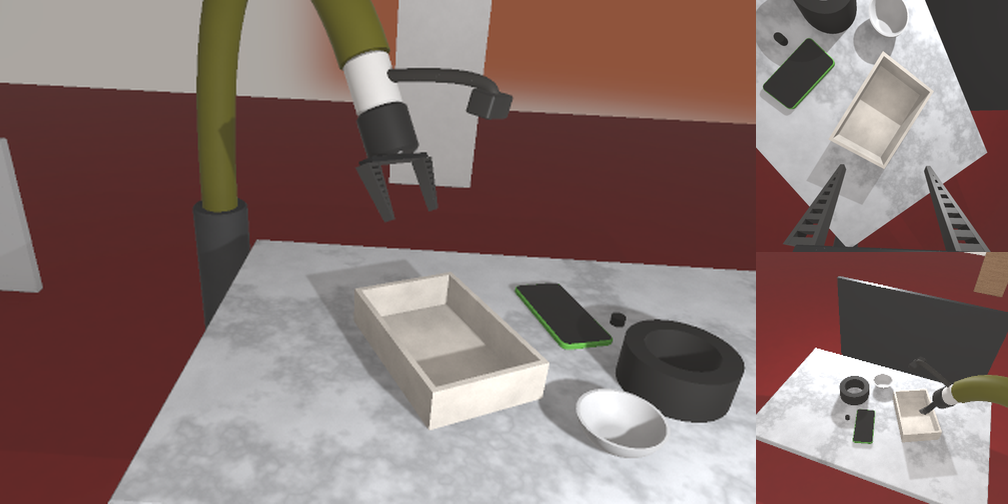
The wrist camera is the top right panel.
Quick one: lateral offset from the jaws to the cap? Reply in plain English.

From here, 8.1 inches to the left.

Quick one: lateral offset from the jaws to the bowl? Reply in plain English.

From here, 0.2 inches to the right.

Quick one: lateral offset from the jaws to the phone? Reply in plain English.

From here, 7.1 inches to the left.

